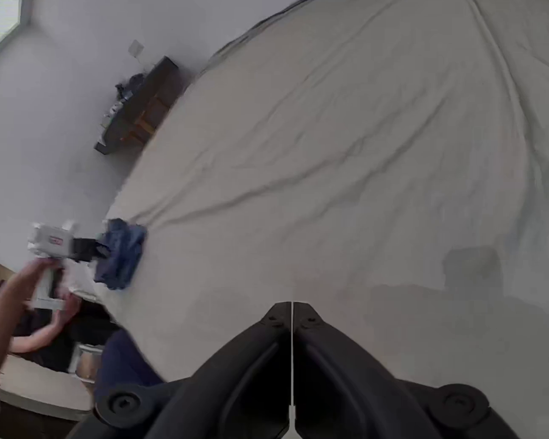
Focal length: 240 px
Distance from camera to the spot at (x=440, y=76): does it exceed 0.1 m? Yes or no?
Yes

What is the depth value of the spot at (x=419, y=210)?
Around 0.201 m.

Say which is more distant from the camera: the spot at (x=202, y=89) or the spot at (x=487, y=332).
The spot at (x=202, y=89) is further.

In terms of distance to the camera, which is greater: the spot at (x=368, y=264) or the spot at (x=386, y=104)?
The spot at (x=386, y=104).

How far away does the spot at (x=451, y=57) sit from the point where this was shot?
Depth: 0.239 m.

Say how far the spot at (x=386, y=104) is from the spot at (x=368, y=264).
That's roughly 0.222 m.

